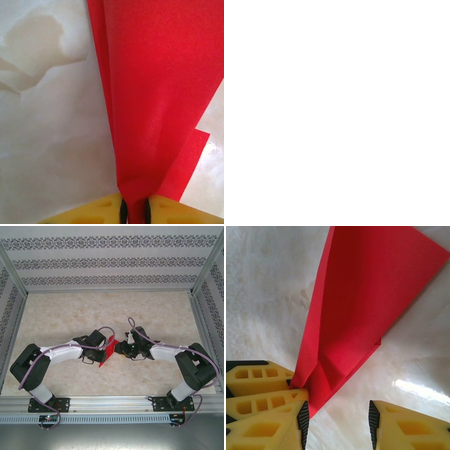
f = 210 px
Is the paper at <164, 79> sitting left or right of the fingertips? Hmm, right.
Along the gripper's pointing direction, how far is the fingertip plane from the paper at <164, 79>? 2.5 cm from the fingertips.
